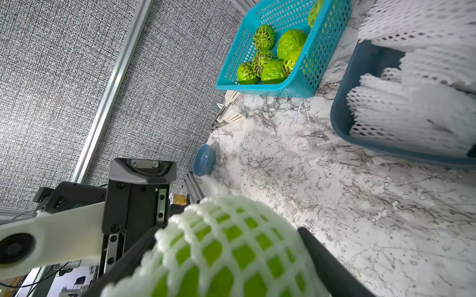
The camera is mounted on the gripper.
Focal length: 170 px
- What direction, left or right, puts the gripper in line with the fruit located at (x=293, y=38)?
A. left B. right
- B
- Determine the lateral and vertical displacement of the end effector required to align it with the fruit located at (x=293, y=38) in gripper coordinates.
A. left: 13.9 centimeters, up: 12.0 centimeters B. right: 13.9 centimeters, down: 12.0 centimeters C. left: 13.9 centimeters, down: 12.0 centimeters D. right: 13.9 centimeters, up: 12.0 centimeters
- D
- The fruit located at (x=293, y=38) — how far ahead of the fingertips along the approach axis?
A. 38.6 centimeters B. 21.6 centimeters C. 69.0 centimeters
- A
